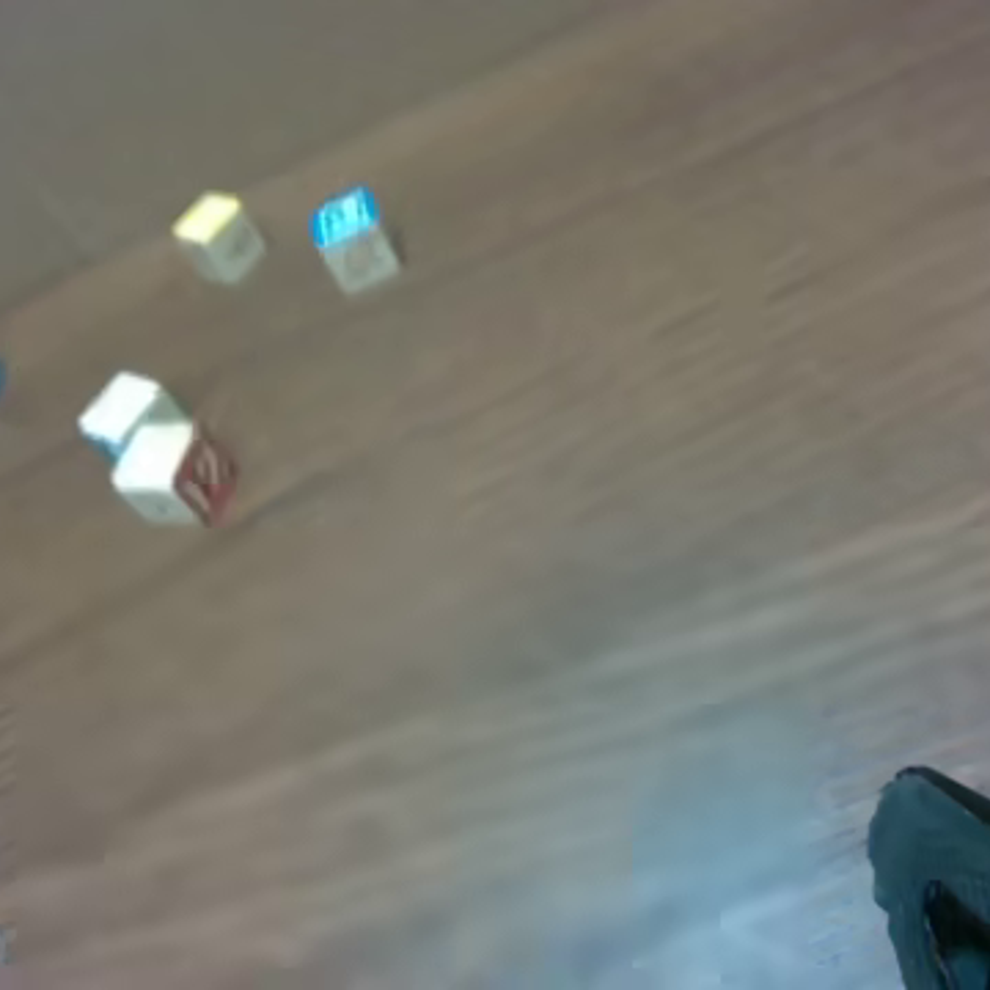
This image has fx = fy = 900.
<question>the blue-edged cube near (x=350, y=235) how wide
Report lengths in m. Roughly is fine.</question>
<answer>about 0.03 meters</answer>
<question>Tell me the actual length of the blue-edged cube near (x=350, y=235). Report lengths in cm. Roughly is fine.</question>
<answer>about 4 centimeters</answer>
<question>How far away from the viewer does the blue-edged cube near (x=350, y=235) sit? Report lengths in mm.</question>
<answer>about 399 millimeters</answer>
